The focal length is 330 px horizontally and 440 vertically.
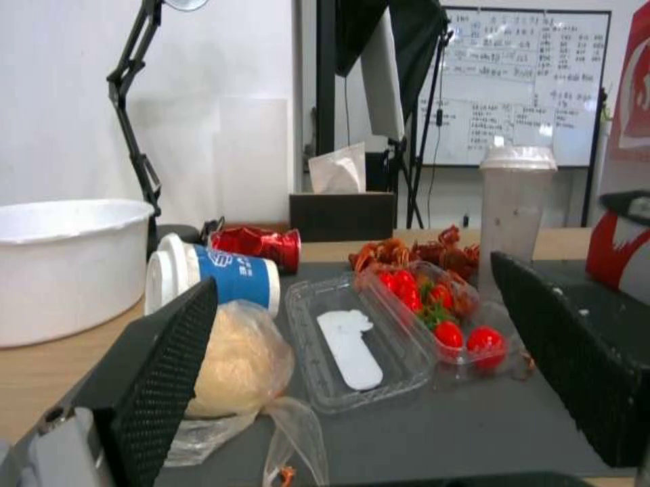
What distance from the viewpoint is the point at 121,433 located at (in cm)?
6.5

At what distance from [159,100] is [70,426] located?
821 millimetres

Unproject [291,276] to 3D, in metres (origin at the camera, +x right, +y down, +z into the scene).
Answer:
(-0.050, 0.037, 0.518)

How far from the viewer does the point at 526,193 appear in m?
0.396

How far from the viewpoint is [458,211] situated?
2.842 meters

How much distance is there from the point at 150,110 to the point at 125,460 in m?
0.825

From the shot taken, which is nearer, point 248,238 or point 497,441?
point 497,441

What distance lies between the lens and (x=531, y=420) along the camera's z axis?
248 millimetres

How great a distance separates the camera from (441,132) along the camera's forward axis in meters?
2.494

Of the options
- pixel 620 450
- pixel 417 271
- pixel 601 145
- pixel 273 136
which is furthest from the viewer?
pixel 601 145

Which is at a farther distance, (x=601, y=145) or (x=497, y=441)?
(x=601, y=145)

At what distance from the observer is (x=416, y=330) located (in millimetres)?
310

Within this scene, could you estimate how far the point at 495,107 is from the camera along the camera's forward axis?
97.65 inches

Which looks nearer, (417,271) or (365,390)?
(365,390)

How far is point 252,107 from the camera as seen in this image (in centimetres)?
71.6

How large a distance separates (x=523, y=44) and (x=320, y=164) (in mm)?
2450

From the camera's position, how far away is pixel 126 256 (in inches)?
15.57

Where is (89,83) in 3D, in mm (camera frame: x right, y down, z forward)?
(-529, -274, 739)

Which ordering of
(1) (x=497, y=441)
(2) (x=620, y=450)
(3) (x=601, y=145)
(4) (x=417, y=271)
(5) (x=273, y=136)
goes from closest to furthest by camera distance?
(2) (x=620, y=450), (1) (x=497, y=441), (4) (x=417, y=271), (5) (x=273, y=136), (3) (x=601, y=145)

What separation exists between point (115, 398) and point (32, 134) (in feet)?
3.118

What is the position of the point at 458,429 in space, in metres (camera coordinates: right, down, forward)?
(0.099, 0.102, 0.242)

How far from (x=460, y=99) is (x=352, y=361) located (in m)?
2.525

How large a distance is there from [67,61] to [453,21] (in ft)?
7.809
